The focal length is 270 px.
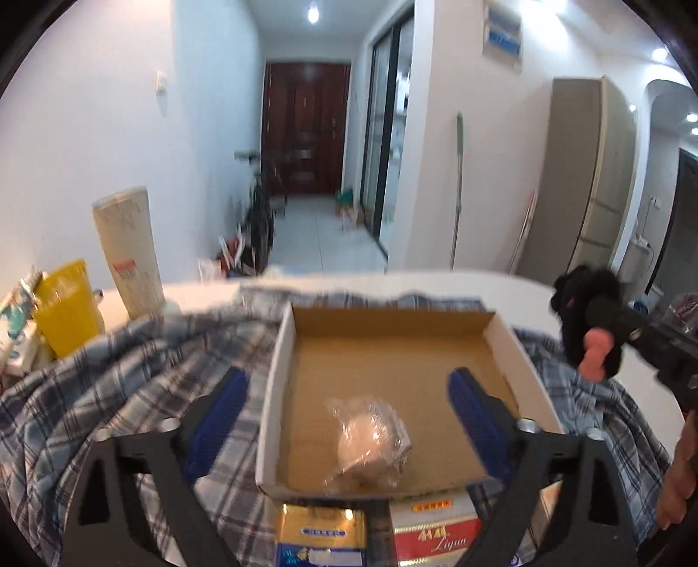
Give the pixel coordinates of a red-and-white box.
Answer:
[436,532]

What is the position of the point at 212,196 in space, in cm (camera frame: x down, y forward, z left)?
(-70.1, 164.0, 96.6)

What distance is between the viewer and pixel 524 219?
1.533m

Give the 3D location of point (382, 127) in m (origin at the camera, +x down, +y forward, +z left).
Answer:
(-1.533, 2.100, -0.308)

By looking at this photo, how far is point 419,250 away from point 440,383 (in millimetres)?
1407

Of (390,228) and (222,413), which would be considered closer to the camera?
(222,413)

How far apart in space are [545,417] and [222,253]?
1640mm

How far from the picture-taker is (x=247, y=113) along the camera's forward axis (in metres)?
2.281

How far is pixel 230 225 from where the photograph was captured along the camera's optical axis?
2151 mm

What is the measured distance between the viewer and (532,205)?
1.455 meters

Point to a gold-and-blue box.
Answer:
(323, 536)

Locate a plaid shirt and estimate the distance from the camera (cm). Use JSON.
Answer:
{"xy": [130, 371], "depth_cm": 17.9}

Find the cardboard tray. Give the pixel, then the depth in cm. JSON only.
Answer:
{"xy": [392, 312], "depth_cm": 28.2}

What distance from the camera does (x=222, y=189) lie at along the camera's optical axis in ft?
6.092

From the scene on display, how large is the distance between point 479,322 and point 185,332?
0.328 m

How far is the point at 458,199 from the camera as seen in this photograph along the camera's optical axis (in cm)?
137.5

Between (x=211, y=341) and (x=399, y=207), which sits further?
(x=399, y=207)

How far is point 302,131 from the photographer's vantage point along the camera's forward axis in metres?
3.303

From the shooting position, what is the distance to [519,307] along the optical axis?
395mm

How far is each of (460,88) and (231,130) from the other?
1844mm
